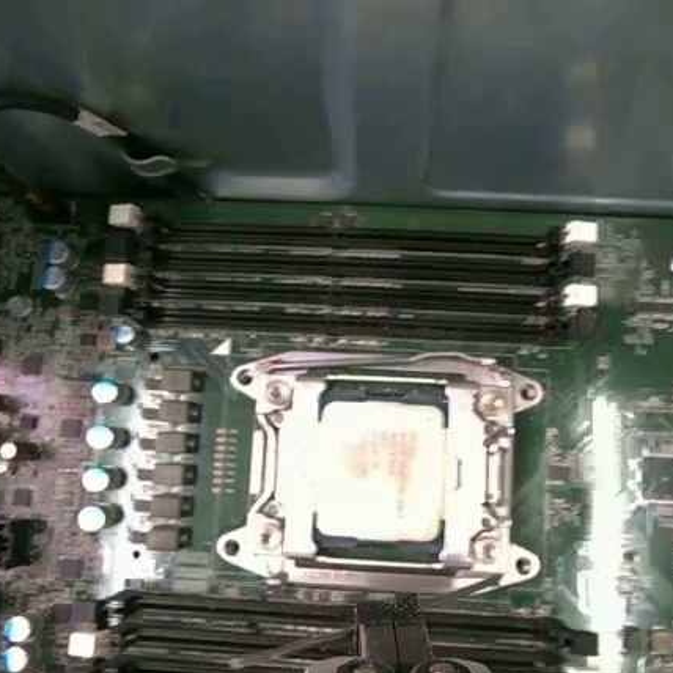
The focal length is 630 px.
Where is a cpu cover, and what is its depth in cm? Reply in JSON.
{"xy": [499, 456], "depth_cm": 19.9}
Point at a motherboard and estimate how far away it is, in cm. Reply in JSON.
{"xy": [672, 456], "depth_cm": 20.3}
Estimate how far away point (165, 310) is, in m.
0.211
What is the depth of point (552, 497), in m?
0.202
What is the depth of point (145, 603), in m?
0.198
